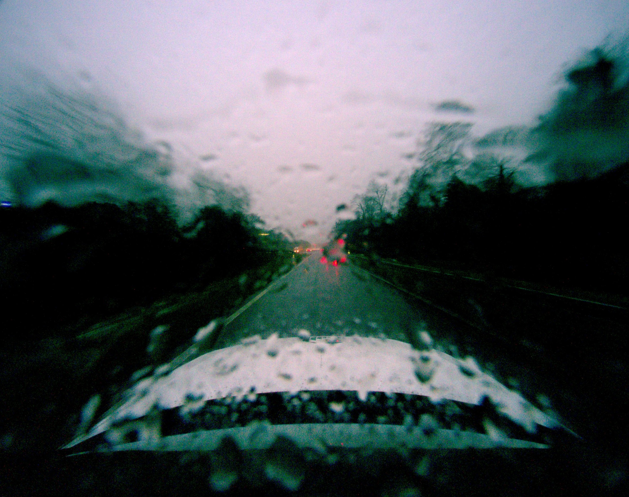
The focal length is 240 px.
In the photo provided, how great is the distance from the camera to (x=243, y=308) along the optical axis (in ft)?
20.3

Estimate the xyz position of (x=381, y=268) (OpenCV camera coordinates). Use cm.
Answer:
(407, 141, 1542)

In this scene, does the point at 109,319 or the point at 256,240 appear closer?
the point at 109,319

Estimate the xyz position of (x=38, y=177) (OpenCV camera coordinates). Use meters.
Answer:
(-9.23, -2.26, 7.75)

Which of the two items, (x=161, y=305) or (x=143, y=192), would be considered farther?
(x=143, y=192)

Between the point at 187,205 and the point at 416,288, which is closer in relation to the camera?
the point at 416,288

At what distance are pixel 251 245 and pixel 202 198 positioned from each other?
755 cm

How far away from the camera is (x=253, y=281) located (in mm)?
11569

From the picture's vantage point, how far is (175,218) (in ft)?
40.5

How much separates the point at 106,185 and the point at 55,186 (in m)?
1.99

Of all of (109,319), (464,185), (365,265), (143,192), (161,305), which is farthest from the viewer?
(365,265)

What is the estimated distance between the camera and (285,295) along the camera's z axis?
7767 millimetres

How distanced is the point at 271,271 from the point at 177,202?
6.88 m

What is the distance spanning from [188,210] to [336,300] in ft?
39.2

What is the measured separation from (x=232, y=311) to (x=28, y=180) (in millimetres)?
7950

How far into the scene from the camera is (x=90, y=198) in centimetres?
932

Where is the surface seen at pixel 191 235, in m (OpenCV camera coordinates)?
(-8.26, -0.78, 15.22)

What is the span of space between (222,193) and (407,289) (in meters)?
15.0

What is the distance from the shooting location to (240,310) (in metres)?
5.96

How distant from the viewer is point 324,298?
7219 mm

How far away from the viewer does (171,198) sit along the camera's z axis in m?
11.5

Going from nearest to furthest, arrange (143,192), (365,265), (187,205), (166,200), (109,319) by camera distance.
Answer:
(109,319) → (143,192) → (166,200) → (187,205) → (365,265)

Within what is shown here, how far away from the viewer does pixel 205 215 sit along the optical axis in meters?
15.8
